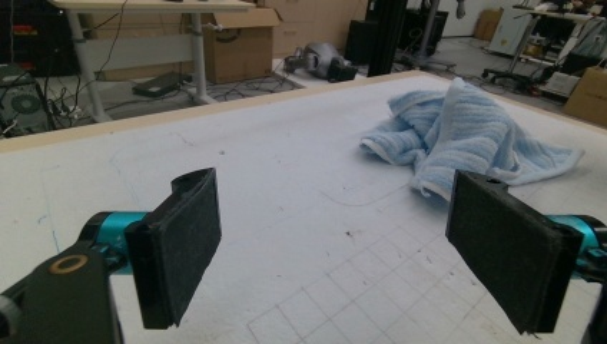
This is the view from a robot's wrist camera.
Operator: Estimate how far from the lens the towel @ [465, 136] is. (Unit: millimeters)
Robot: 284 mm.
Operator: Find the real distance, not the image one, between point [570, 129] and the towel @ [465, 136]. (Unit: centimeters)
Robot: 32.5 cm.
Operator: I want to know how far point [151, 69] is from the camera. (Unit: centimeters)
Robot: 220.6 cm.
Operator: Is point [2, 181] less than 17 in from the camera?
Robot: Yes.
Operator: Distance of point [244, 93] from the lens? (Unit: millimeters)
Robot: 2214 mm.
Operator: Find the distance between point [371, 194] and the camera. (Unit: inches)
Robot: 11.1 in.
